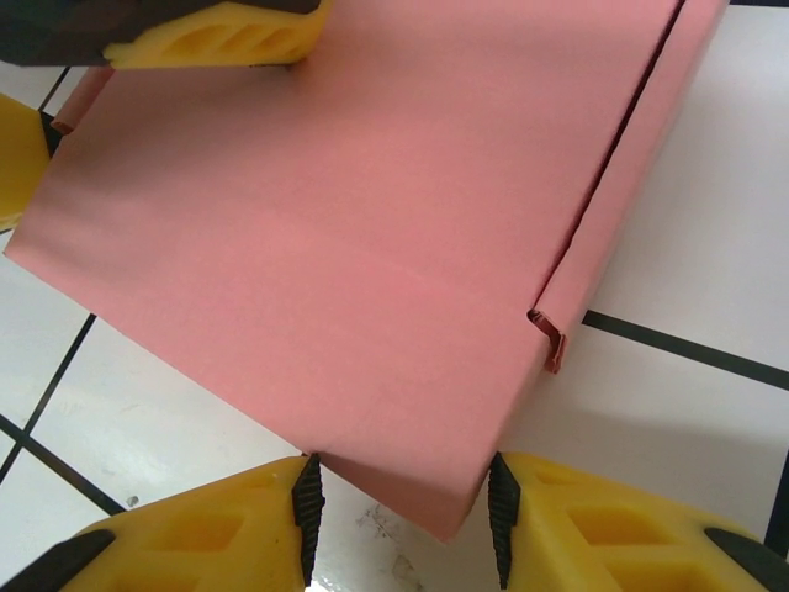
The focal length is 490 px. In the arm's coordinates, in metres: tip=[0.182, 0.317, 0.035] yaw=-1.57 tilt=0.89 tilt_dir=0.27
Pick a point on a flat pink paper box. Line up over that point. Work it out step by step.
Flat pink paper box: pixel (345, 247)
Going straight down, the gripper lands at: (404, 480)
Error right in the image ≈ -0.008 m
Error up in the image ≈ 0.046 m
Image right, in the arm's axes = (cos(yaw), sin(yaw)) = (cos(-1.57), sin(-1.57)) = (0.001, -1.000)
Image up, in the arm's axes = (-sin(yaw), cos(yaw)) = (1.000, 0.001)
Move = error right · image right + error up · image up = -0.008 · (0.001, -1.000) + 0.046 · (1.000, 0.001) = (0.046, 0.008) m
New position = tip + move = (0.182, 0.317) + (0.046, 0.008) = (0.228, 0.325) m
Length of the move = √(0.046² + 0.008²) = 0.047 m
Already lined up (within 0.02 m)? 0.047 ≥ 0.02, so no
